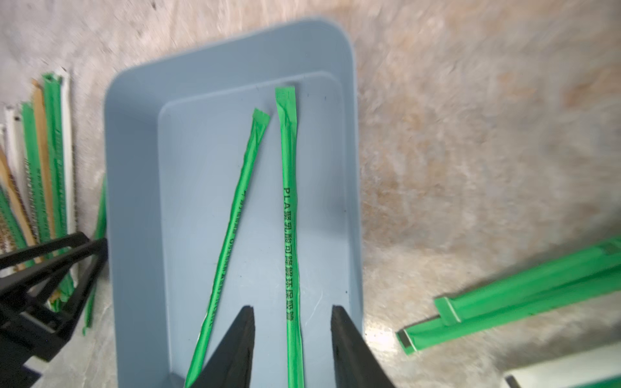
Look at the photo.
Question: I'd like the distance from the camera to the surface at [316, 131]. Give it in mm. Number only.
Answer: 159

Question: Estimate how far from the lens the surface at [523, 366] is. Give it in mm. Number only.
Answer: 129

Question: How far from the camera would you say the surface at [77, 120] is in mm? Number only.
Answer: 237

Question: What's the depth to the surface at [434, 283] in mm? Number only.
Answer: 141

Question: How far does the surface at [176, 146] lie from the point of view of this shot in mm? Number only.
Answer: 193

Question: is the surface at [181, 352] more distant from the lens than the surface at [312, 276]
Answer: Yes

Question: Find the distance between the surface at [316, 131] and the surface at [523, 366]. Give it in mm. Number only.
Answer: 185

